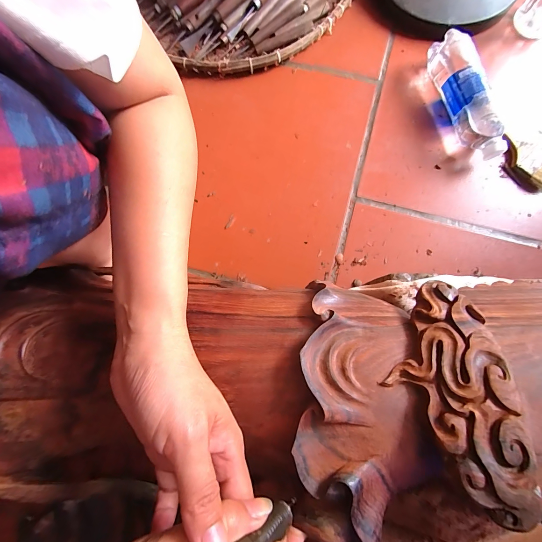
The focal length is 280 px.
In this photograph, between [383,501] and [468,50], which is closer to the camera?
[383,501]

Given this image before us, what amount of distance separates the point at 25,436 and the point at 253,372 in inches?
7.70

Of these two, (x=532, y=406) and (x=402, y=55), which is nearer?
(x=532, y=406)

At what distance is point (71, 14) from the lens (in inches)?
5.05

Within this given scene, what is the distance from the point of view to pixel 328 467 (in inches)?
7.21

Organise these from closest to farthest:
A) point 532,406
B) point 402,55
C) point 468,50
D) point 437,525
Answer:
point 532,406
point 437,525
point 468,50
point 402,55

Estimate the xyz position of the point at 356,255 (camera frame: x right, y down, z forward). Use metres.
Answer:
(0.137, -0.024, 0.441)

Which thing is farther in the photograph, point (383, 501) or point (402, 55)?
point (402, 55)

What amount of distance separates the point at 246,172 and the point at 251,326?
1.071ft

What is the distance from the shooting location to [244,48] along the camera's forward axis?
49.8 cm

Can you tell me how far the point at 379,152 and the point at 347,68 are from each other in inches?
7.12

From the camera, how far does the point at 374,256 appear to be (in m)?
0.440

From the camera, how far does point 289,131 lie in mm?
483

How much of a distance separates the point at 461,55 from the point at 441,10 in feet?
0.327

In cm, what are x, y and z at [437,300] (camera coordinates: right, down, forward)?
(13.5, 2.4, 22.4)

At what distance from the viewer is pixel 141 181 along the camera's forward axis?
0.197 m

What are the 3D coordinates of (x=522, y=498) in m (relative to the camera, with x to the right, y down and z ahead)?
(0.135, 0.122, 0.147)

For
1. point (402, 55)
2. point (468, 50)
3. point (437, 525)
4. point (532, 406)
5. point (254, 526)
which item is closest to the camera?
point (254, 526)

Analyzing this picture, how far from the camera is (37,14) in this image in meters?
0.117

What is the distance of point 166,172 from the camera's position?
20.5cm

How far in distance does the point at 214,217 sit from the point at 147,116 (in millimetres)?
255

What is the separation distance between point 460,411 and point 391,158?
1.349 feet

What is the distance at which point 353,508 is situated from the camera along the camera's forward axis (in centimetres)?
16.6
